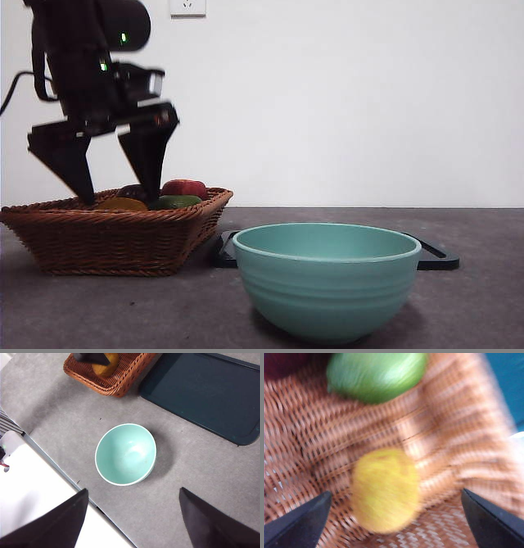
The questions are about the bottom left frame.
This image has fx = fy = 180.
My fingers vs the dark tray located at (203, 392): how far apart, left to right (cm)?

right 14.4 cm

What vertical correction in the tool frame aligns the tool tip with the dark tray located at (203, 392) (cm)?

up 4.6 cm

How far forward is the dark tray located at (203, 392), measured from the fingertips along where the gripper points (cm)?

29.3 cm

